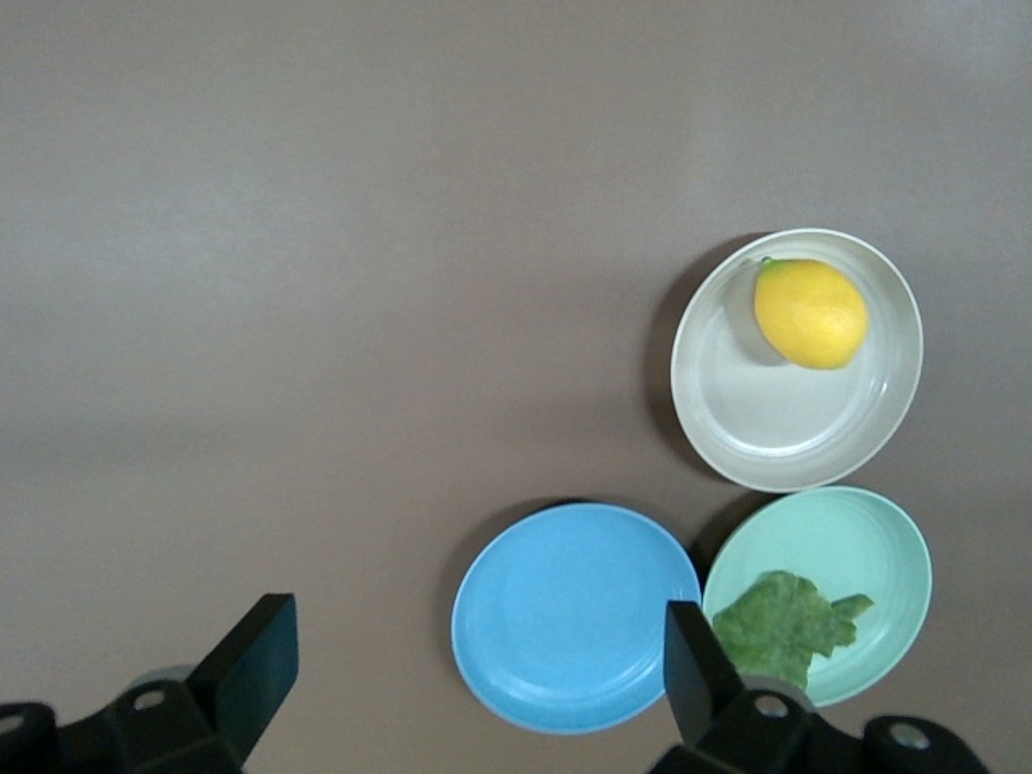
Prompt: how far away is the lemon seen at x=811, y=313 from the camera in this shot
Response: 41.5 centimetres

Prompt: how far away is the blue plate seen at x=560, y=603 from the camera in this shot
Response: 50.1 centimetres

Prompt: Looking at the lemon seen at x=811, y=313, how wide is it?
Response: 7.1 centimetres

